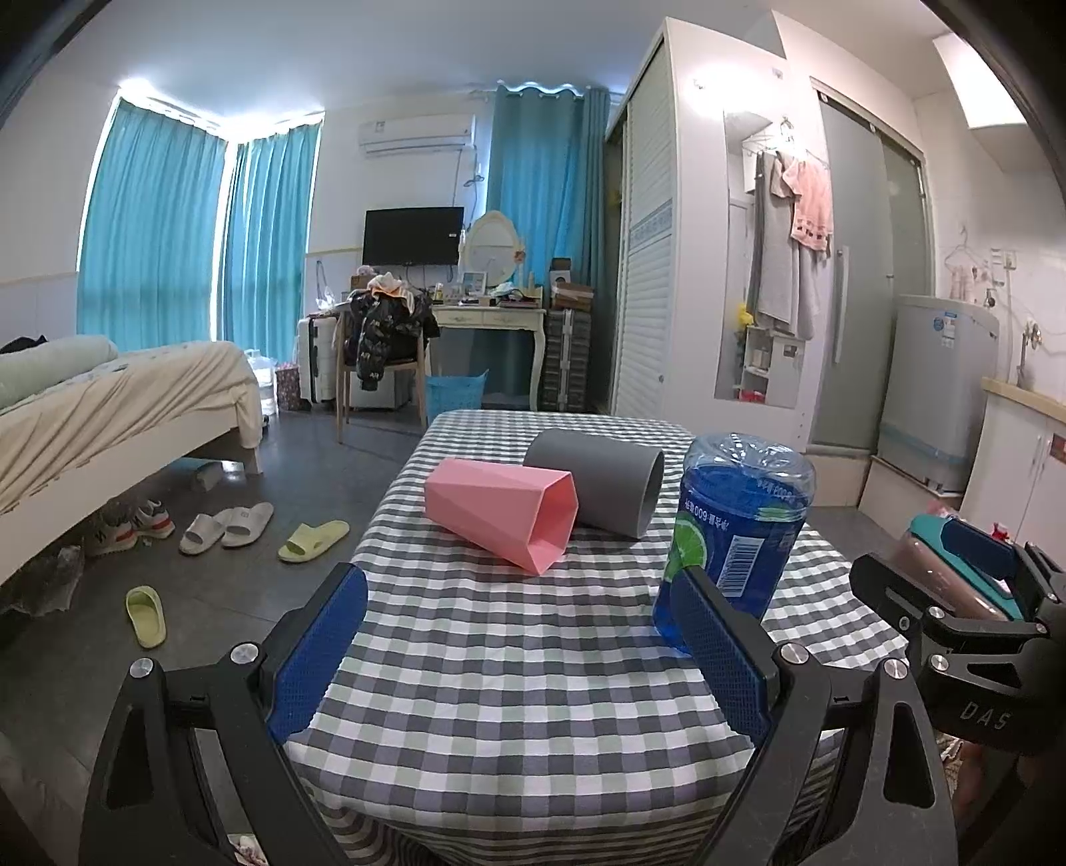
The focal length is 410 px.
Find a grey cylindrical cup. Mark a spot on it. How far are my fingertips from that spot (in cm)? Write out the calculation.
Where the fingertips would meet: at (517, 564), depth ~ 13.1 cm
Grey cylindrical cup: at (616, 476), depth ~ 28.6 cm
Ahead = object depth - fingertip depth = 28.6 - 13.1 = 15.5 cm
Right of the fingertips ~ 7.0 cm
Down from the fingertips ~ -2.1 cm
Total distance = sqrt(ahead**2 + right**2 + down**2) = sqrt(15.5**2 + 7.0**2 + (-2.1)**2) = 17.1 cm
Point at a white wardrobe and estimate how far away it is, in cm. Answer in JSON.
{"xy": [660, 118], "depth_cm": 118.4}
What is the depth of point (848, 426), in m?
1.43
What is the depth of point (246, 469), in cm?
153.7
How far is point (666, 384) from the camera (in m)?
1.35
